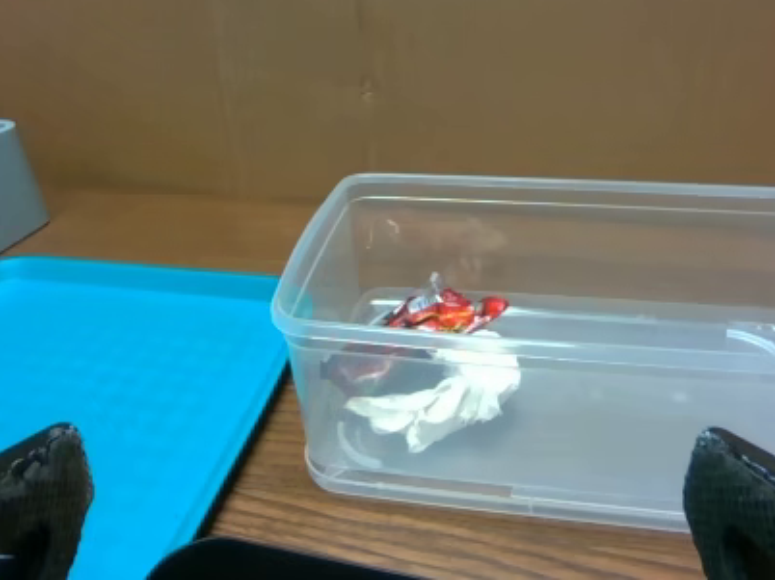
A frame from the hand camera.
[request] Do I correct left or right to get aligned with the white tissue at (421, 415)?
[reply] Right for the white tissue at (421, 415).
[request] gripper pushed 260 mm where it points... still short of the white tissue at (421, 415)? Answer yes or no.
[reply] no
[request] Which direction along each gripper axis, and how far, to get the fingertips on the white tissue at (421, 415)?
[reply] It's 16 mm right, 126 mm down and 156 mm forward.
